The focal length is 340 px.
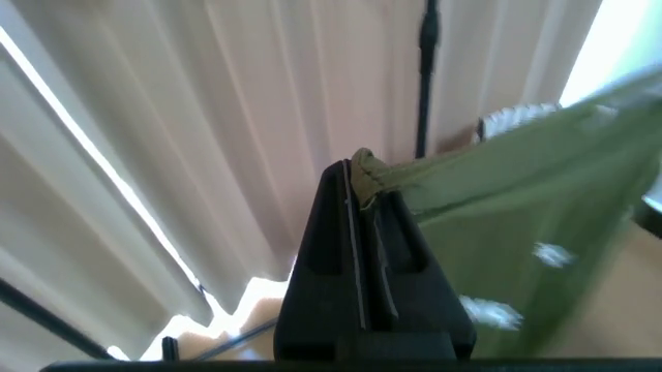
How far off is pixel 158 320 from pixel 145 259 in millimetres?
316

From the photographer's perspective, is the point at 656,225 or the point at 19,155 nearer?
the point at 19,155

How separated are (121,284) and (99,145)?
459 mm

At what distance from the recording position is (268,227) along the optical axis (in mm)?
950

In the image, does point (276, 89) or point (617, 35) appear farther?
point (617, 35)

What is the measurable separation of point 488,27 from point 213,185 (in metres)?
0.794

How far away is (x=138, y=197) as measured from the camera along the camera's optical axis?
701mm

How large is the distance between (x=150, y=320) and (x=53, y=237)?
0.422 metres

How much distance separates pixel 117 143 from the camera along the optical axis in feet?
2.000

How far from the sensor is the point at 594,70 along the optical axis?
44.48 inches

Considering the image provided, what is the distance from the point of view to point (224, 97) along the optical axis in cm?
69.6

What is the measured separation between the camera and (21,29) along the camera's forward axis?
0.458 m

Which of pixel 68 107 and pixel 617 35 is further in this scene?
pixel 617 35

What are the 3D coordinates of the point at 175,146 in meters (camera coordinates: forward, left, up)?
(0.717, 0.315, 0.081)

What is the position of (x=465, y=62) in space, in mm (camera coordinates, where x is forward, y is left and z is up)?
(907, -376, 328)

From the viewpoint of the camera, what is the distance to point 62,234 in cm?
72.2

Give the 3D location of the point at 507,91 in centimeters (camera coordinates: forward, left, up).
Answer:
(106.0, -57.1, 29.3)

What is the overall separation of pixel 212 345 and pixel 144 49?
84.9 cm

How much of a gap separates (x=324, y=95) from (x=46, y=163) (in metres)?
0.568

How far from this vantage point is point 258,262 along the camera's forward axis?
103.3cm

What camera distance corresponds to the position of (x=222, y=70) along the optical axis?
67.2cm

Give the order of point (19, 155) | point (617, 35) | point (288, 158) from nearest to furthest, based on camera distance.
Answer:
point (19, 155) < point (288, 158) < point (617, 35)

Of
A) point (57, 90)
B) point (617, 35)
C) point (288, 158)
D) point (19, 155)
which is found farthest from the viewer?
point (617, 35)
